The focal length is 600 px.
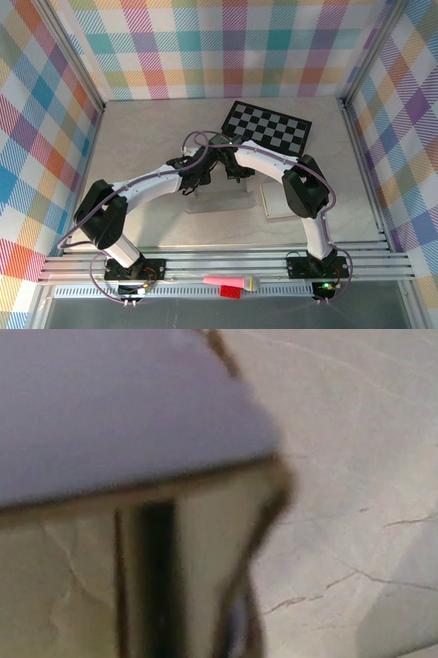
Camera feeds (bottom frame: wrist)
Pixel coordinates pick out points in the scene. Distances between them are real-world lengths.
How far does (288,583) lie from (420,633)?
47 mm

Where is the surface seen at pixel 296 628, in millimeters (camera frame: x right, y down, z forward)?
(21, 37, 166)

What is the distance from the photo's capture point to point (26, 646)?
141 millimetres

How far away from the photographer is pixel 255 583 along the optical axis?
16.0 cm

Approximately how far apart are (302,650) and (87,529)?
2.74 inches

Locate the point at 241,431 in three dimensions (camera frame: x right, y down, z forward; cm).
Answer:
(0.5, -1.6, 15.0)

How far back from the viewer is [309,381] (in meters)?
0.156

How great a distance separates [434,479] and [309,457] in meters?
0.040

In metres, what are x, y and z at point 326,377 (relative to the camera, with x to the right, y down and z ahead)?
(0.028, -0.030, 0.157)

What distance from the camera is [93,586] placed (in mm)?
145

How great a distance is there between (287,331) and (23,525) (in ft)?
0.264

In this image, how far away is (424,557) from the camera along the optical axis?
0.176 metres

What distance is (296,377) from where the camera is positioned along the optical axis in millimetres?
154

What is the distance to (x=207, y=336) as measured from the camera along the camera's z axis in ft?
0.474

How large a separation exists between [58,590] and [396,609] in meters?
0.096

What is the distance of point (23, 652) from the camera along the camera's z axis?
14.2 cm

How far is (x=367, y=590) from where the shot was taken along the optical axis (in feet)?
0.563
